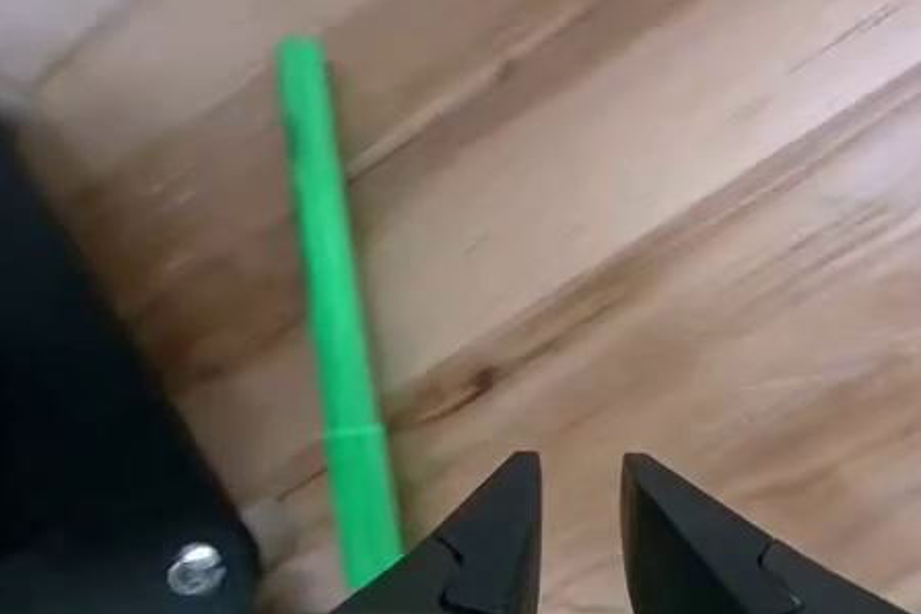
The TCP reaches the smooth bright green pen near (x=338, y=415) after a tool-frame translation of 1.8 inches to the left, 0.2 inches up and 0.8 inches forward.
